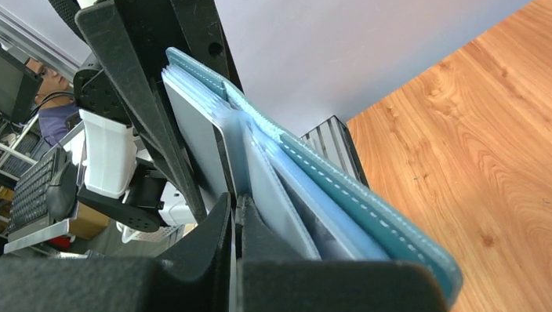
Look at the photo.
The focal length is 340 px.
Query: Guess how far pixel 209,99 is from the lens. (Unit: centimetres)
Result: 13.1 cm
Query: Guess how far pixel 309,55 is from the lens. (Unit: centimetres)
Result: 65.9 cm
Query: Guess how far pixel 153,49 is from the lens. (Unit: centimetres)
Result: 17.4 cm
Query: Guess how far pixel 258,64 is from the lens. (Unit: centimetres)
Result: 66.3 cm
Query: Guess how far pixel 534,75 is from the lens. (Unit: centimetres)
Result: 50.6 cm
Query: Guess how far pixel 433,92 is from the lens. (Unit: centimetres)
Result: 61.2 cm
